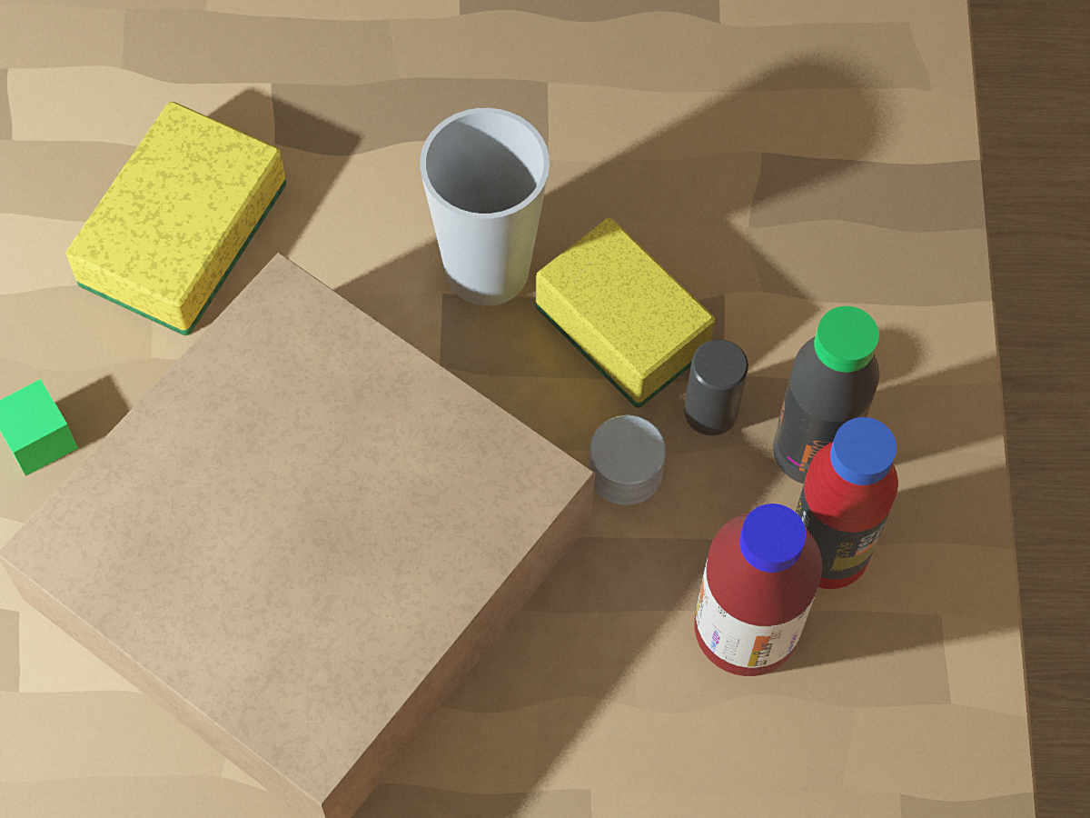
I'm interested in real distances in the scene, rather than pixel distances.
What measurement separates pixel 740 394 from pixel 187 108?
35.6cm

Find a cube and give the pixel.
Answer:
(34, 427)

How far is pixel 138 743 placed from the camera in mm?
1101

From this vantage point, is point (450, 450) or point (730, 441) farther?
point (730, 441)

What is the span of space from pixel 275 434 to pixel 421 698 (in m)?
0.156

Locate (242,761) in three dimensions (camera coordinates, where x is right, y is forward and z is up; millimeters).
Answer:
(-151, 1072, -176)

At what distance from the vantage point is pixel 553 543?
110.9 cm

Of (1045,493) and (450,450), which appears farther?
(1045,493)

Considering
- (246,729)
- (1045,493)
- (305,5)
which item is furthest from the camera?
(1045,493)

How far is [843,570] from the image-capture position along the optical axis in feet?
3.664

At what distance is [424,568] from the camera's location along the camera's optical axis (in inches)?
42.19

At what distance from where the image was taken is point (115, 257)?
46.44 inches

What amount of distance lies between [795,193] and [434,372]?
0.858 ft

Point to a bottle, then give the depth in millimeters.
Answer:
(757,591), 1030 millimeters

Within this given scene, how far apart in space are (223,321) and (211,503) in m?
0.104

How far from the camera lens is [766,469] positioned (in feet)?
3.841

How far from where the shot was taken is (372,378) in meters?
1.116

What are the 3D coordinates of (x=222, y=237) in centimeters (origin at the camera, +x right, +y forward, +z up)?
(-17.8, 118.7, 9.5)

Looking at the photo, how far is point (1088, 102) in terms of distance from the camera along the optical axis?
2.199 metres
